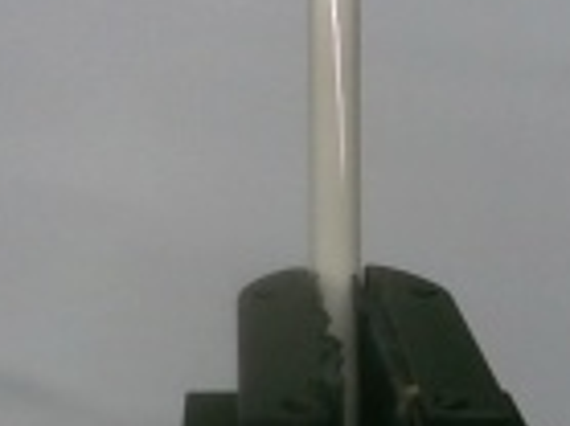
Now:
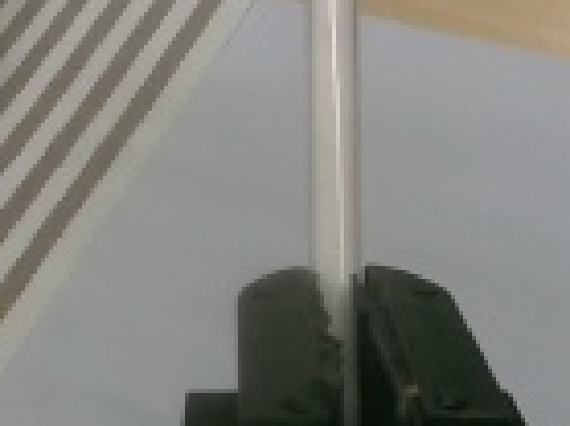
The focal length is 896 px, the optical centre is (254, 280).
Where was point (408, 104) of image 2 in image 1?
out of view
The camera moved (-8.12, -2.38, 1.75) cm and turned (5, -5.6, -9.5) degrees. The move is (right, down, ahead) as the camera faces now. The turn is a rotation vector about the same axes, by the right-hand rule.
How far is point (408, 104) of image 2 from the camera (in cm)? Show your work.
In image 1: out of view, so can't triangulate
Depth ≈ 36.7 cm
